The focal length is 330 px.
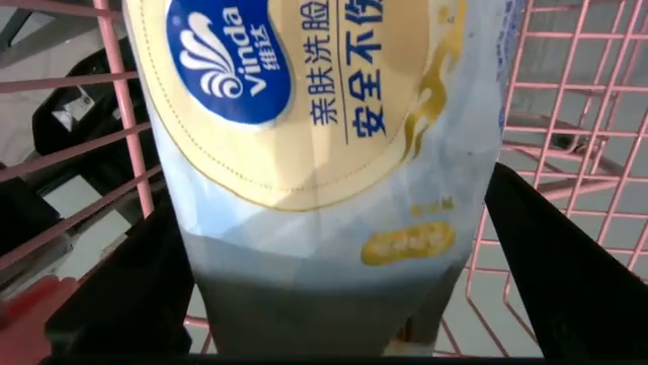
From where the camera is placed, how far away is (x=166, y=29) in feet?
0.173

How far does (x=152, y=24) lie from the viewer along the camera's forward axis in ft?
0.175

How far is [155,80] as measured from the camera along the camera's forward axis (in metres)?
0.056

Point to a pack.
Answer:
[324, 152]

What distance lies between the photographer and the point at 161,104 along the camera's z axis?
57mm

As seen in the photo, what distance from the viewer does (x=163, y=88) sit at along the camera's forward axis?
0.056 m
